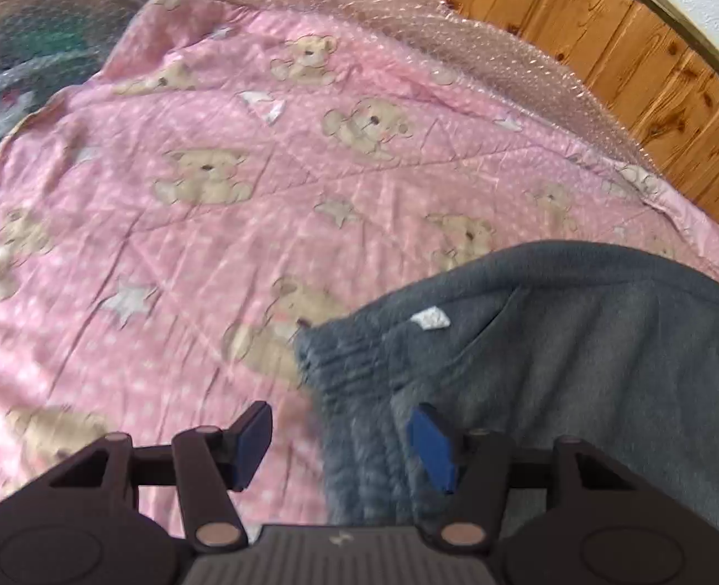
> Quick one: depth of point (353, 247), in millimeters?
about 238 mm
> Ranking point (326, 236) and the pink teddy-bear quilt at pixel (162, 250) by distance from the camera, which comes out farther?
point (326, 236)
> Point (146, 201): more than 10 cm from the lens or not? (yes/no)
yes
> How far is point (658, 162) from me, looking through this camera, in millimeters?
about 407 mm
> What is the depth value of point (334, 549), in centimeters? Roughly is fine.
about 5 cm
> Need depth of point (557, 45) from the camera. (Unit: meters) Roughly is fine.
about 0.32 m
